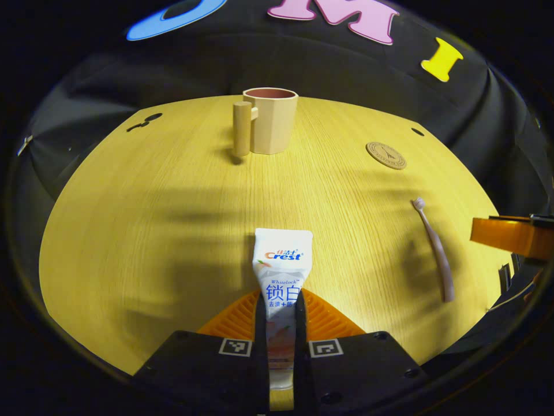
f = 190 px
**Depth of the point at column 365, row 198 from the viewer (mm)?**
229

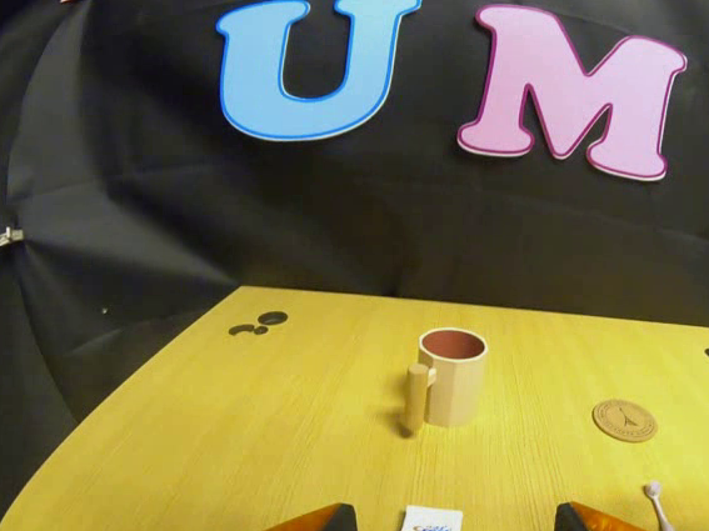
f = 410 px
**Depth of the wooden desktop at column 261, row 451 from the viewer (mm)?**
370

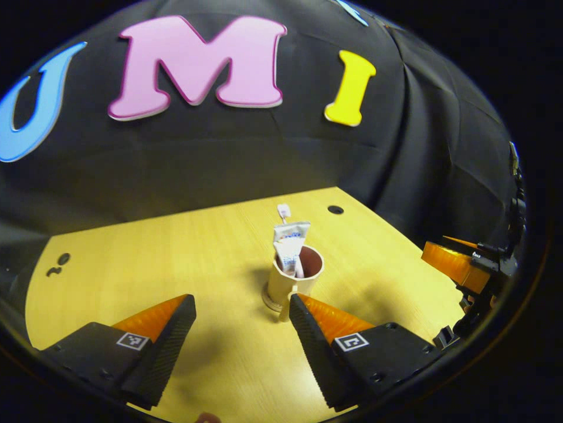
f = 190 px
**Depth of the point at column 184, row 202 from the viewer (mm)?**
448

